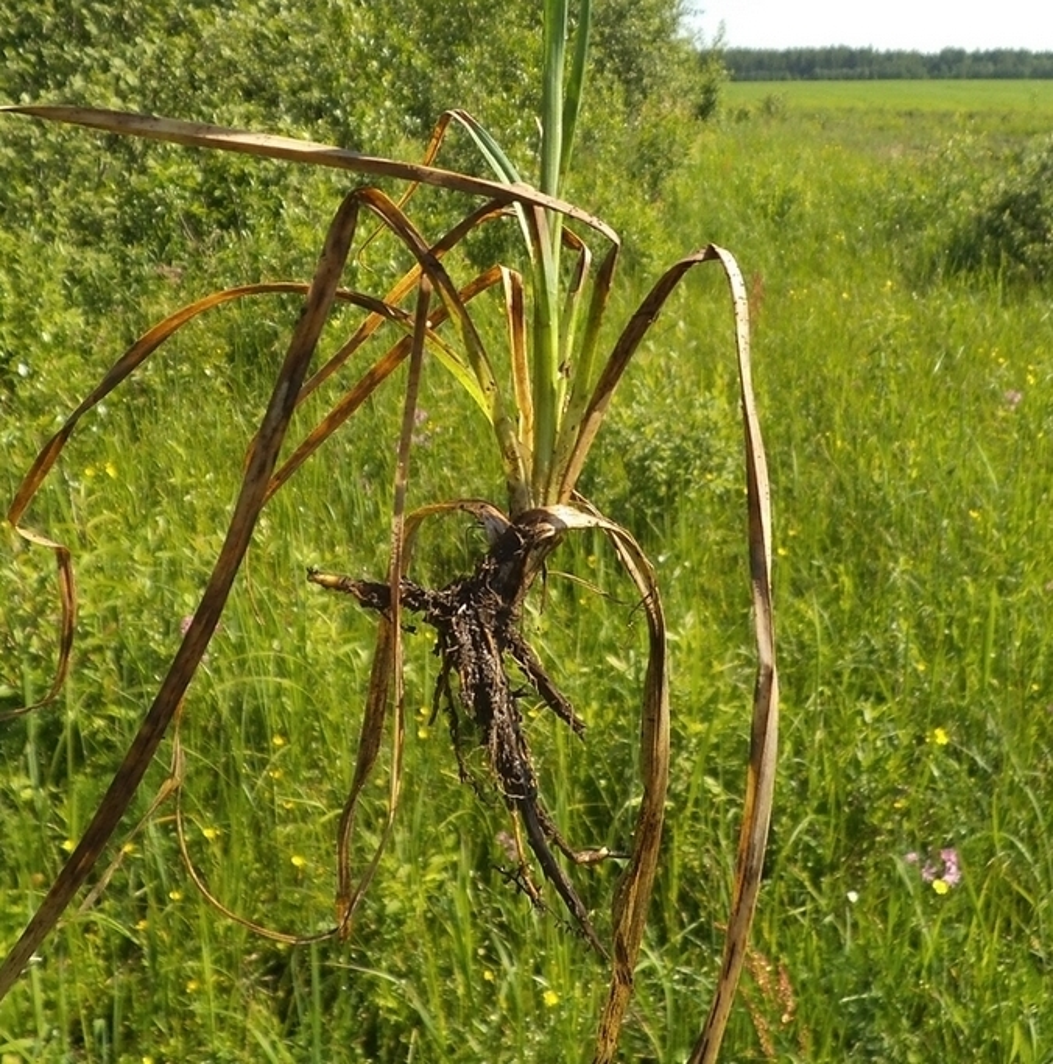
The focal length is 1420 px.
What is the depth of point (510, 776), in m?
0.57
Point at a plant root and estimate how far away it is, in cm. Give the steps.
Location: (493, 689)
Endpoints: (458, 580), (605, 957)
Apparent span = sqrt((605 - 458)^2 + (957 - 580)^2) = 405 px
Actual span: about 16.0 cm
Distance from the camera = focal length * actual span / apparent span = 1420 * 16.0 / 405 = 56.1 cm
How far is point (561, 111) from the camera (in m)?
0.54
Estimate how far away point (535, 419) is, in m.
0.54
